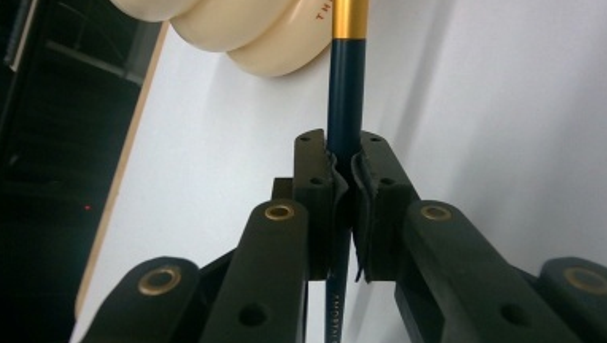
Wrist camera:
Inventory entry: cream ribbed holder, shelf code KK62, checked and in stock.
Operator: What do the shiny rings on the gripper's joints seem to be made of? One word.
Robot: Metal
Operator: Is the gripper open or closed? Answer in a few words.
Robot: Closed on a thin stick
Operator: Estimate the camera's range to the cream ribbed holder at [239, 24]. Answer in mm.
Robot: 156 mm
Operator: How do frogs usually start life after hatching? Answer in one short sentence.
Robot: Most frogs start life as tadpoles after hatching.
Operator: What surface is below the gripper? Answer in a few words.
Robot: A plain white surface
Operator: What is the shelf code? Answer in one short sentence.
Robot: The shelf code is KK62.
